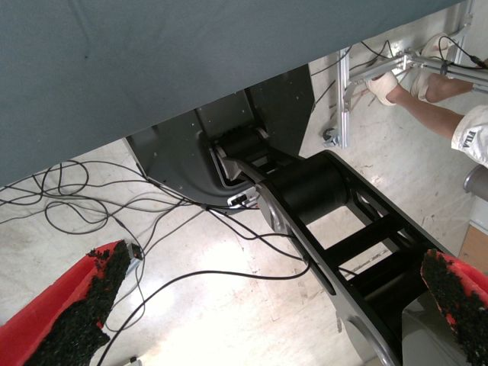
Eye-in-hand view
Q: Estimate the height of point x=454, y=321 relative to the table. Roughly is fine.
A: 242 mm
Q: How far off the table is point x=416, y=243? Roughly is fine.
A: 73 mm
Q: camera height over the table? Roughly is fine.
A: 259 mm
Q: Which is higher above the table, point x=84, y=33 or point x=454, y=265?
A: Point x=454, y=265
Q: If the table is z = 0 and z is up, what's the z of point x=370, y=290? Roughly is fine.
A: 84 mm
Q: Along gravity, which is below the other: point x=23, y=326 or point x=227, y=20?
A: Point x=227, y=20
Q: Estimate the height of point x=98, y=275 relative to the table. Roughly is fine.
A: 196 mm
